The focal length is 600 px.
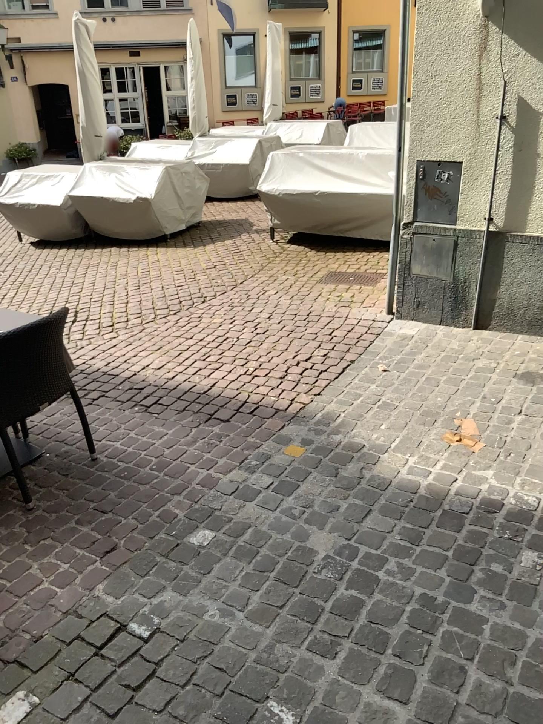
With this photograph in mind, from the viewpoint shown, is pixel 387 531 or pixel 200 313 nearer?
pixel 387 531

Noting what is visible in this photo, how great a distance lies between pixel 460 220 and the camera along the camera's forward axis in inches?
153

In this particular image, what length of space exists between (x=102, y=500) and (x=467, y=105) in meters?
3.04

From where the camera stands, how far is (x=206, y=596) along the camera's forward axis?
2090mm

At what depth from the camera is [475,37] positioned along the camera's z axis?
3.49 m

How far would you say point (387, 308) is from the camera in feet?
14.6

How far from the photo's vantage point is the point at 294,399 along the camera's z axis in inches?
137

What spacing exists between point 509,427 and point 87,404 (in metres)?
2.34

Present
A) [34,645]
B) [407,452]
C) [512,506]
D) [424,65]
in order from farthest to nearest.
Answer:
[424,65] → [407,452] → [512,506] → [34,645]

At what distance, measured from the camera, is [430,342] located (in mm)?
4062

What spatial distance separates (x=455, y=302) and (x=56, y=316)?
262 cm

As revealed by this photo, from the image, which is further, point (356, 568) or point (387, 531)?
point (387, 531)

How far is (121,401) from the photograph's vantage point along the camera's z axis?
3592 millimetres

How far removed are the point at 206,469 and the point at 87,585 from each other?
830 mm

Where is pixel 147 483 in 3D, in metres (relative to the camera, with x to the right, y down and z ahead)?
(-0.57, 0.60, 2.78)

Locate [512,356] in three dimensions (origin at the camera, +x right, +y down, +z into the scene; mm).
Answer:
(1488, 14, 3721)

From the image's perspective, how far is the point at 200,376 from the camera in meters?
3.86

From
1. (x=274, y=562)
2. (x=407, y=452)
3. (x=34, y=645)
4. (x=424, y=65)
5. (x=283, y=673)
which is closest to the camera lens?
(x=283, y=673)

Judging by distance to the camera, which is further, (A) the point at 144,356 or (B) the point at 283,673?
(A) the point at 144,356

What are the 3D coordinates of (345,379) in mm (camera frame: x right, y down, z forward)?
(453, 151, 3666)

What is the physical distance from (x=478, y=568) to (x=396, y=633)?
1.45 feet

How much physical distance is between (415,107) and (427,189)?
1.67 feet

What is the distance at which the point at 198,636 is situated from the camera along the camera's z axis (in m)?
1.93
